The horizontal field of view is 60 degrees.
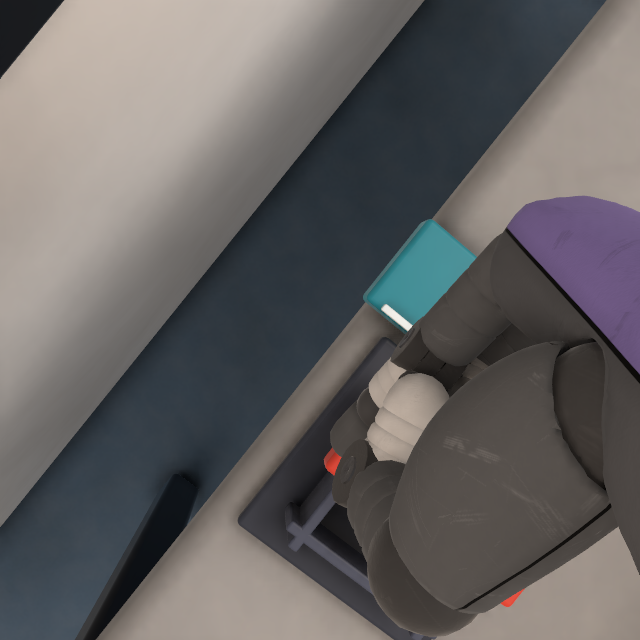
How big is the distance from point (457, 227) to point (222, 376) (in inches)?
30.26

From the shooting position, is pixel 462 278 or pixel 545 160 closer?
pixel 462 278

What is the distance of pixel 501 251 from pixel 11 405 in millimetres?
480

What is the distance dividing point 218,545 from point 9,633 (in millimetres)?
974

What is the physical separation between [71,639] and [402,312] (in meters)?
1.061

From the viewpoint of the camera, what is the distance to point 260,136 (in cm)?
59.6

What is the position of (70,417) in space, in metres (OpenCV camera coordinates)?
(-0.362, 0.142, 0.808)

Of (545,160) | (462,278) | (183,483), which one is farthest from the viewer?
(183,483)

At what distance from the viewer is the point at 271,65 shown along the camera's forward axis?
44.5 cm

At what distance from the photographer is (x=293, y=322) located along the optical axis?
1.025 metres

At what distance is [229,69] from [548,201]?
30.6 centimetres

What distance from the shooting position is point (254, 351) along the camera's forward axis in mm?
1021

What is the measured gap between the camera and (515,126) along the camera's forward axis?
12.49 inches

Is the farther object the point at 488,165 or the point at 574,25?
the point at 574,25

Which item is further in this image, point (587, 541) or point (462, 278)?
point (462, 278)

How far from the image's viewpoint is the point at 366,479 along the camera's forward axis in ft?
0.412

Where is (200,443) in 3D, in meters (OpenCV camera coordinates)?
(-0.219, 0.227, 1.021)

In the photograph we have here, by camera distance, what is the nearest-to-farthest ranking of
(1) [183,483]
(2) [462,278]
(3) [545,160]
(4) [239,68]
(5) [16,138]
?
1. (2) [462,278]
2. (5) [16,138]
3. (3) [545,160]
4. (4) [239,68]
5. (1) [183,483]

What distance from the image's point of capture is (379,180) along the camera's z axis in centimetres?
102.5

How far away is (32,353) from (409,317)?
300 millimetres

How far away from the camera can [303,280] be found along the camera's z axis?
1.022m

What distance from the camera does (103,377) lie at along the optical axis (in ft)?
2.675

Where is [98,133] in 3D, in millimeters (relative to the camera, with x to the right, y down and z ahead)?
(-107, -90, 269)
